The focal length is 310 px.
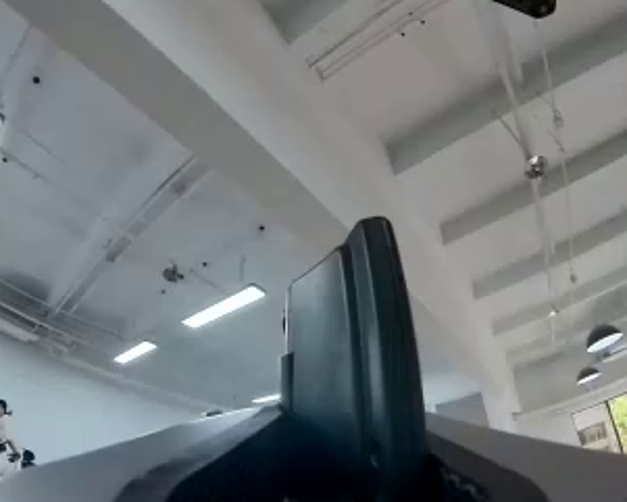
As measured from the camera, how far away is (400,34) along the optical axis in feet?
6.119

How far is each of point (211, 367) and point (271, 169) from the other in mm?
6448

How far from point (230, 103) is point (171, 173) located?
1985mm

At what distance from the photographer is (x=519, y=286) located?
14.886 ft

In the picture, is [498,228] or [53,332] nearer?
[498,228]

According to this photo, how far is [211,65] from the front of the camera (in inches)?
41.07

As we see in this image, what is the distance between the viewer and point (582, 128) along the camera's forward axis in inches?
104.80

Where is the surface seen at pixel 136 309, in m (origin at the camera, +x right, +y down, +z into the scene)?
(-2.895, 0.946, 4.734)

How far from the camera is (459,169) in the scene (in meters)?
3.138

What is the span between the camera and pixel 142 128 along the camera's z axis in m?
2.391

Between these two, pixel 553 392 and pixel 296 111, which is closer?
pixel 296 111

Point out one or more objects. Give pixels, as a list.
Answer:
- calculator [357,438]

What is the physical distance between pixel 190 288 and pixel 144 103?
12.300 feet

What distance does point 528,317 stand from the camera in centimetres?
504.8

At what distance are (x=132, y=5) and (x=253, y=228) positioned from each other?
279.2 cm

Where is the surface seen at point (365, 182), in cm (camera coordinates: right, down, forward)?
(33.5, -44.6, 199.5)

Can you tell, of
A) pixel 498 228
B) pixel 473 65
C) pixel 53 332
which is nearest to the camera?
pixel 473 65

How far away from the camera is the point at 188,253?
12.443 feet
